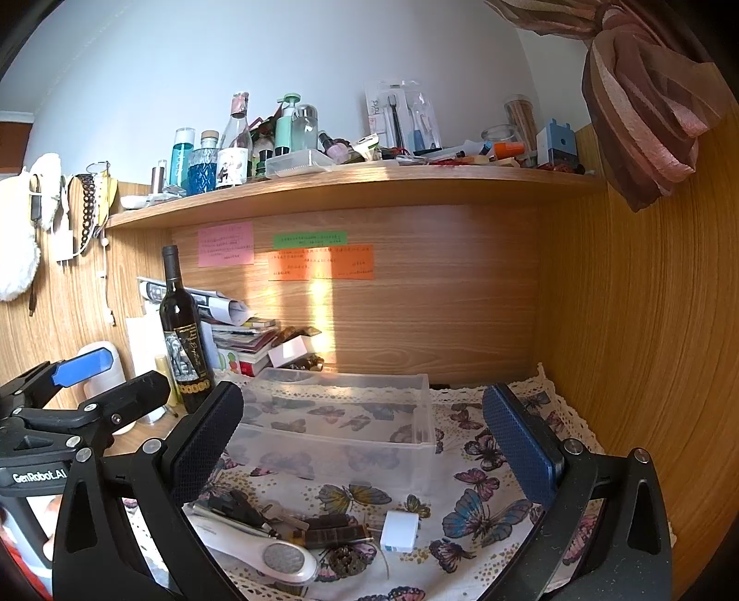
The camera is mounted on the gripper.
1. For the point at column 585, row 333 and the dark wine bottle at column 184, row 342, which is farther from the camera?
dark wine bottle at column 184, row 342
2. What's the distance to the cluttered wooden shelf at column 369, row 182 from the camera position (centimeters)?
27.7
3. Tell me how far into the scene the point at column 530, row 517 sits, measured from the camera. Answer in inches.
7.1
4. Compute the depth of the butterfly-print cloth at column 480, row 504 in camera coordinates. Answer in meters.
0.230
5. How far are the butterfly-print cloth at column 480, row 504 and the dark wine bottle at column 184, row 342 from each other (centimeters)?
45.5
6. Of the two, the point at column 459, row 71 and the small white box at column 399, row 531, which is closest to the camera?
small white box at column 399, row 531
